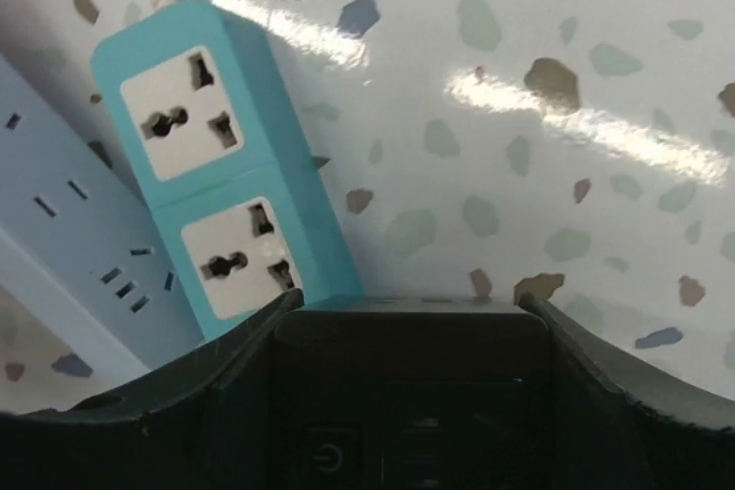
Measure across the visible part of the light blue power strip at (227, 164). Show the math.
Actual size ≈ 5.5 cm
Opposite edges: (144, 197), (303, 135)
Size in the image = √((303 − 144)² + (197 − 135)²) = 171 px
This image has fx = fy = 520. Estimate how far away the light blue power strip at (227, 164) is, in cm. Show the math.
Distance from the camera = focal length × actual size / size in the image = 520 × 5.5 / 171 = 16.7 cm
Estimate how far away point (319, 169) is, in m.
0.191
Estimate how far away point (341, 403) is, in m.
0.106
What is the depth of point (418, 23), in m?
0.177
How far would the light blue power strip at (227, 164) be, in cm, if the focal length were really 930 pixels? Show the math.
Distance from the camera = focal length × actual size / size in the image = 930 × 5.5 / 171 = 29.9 cm
